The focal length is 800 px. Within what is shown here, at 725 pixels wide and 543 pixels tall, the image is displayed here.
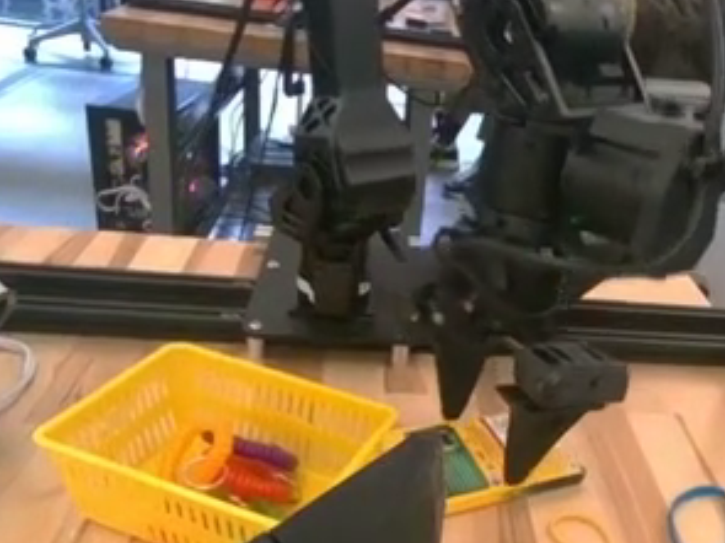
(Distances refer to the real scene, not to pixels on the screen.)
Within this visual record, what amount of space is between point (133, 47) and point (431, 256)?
5.235 ft

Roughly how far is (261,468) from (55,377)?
0.651 feet

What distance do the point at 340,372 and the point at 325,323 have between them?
44 millimetres

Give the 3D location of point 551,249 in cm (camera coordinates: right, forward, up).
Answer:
(10.0, 41.3, 1.2)

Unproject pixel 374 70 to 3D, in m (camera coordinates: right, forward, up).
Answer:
(0.011, 0.569, 0.138)

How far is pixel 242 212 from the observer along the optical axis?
2.660 meters

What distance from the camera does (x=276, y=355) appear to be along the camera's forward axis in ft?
2.026

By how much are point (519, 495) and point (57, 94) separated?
4069 millimetres

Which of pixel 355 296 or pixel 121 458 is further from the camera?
pixel 355 296

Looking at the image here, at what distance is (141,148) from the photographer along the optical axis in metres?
2.454

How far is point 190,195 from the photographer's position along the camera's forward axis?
2.259 meters

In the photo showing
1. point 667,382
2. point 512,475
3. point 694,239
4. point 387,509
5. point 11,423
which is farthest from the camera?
point 667,382

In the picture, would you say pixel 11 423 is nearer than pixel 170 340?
Yes

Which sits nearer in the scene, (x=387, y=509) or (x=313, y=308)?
(x=387, y=509)

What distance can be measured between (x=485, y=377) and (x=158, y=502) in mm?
265

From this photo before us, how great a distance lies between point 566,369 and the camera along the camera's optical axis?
386mm

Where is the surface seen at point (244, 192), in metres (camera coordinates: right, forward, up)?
(-0.362, 2.729, 0.249)

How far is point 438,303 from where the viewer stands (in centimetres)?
43.6

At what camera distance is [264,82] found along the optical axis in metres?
2.966

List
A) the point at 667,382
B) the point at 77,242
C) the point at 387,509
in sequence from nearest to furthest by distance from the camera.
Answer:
the point at 387,509 → the point at 667,382 → the point at 77,242

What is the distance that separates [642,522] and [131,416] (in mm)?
305

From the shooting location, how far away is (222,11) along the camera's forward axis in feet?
6.417

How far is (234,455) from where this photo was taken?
452 mm
